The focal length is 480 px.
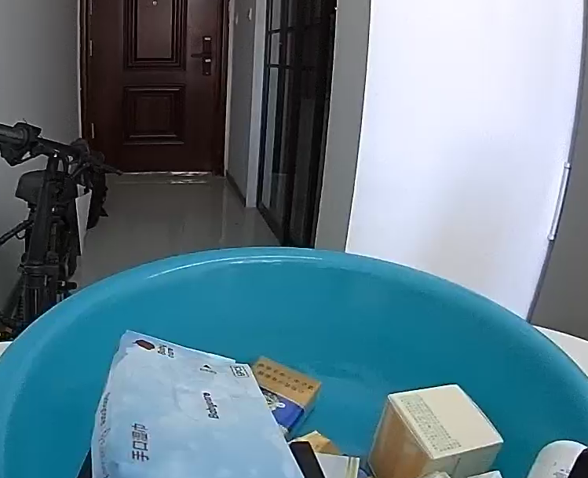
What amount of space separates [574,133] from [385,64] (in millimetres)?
886

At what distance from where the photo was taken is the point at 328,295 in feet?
1.226

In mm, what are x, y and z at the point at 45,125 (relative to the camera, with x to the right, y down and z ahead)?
(-1389, -715, 2483)

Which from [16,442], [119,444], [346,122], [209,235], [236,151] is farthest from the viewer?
[236,151]

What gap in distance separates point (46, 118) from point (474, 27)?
2.311 metres

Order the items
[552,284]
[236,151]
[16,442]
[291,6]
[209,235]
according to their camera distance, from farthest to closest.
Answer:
[236,151] > [209,235] > [291,6] > [552,284] > [16,442]

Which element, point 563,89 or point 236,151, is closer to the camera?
point 563,89

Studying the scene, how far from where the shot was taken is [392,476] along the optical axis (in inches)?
10.46

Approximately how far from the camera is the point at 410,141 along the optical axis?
5.134 feet

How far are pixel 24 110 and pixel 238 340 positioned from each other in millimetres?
2218

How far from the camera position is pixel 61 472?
7.86 inches

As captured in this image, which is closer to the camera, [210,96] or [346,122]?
[346,122]

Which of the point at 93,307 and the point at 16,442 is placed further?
the point at 93,307

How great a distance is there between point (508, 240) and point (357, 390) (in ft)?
5.468

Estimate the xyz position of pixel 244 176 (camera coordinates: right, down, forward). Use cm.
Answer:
(-35.7, -47.1, 357.9)

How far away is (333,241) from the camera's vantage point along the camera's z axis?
1755 mm

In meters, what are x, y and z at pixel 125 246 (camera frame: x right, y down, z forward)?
(-0.945, 0.025, 2.611)

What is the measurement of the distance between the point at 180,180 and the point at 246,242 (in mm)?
1394

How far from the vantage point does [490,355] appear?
0.317 m

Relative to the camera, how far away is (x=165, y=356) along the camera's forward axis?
0.132m

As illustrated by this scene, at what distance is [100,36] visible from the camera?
11.557 feet

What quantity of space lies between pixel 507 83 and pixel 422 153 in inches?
17.59

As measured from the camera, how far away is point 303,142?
2.481 m
